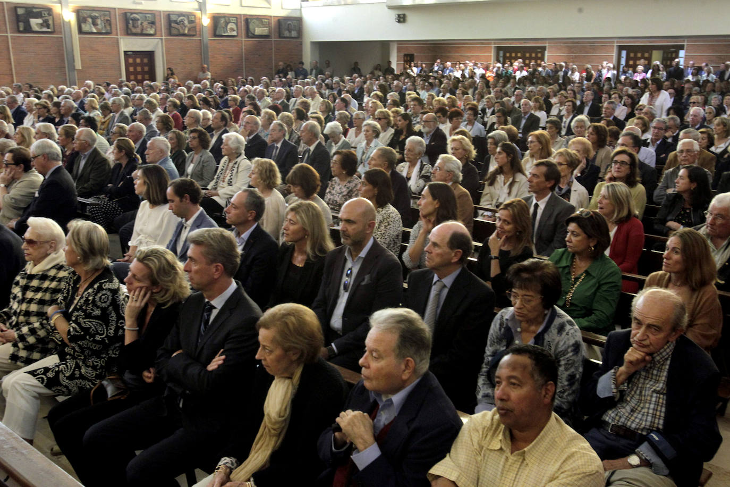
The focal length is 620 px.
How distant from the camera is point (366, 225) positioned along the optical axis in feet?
12.1

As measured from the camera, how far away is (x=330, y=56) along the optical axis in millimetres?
27141

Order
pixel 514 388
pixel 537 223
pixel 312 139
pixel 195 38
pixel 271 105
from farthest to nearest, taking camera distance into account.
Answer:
pixel 195 38 → pixel 271 105 → pixel 312 139 → pixel 537 223 → pixel 514 388

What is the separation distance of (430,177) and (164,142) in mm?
2900

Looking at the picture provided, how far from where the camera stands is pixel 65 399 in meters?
3.70

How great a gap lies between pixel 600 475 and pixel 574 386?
2.72 ft

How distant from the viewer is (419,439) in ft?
7.11

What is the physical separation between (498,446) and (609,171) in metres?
4.15

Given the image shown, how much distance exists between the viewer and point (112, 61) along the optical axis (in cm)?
2191

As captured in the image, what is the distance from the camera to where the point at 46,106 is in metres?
11.3

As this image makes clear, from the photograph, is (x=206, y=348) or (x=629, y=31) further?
(x=629, y=31)

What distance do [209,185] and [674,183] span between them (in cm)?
496

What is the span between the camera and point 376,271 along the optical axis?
3543 mm

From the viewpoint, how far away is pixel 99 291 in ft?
11.2

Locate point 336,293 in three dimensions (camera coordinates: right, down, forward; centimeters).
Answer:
(-17, 30, 368)

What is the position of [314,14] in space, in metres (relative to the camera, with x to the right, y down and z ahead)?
(-2.09, -9.41, 25.61)

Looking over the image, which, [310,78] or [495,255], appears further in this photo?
[310,78]

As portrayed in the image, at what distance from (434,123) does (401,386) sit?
7080mm

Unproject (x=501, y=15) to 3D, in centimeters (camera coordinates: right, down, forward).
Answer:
(426, -712, 1945)

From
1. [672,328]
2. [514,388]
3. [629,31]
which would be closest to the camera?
[514,388]

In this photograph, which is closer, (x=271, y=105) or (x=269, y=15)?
(x=271, y=105)

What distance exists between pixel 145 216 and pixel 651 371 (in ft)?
13.6

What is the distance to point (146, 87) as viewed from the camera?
1594cm
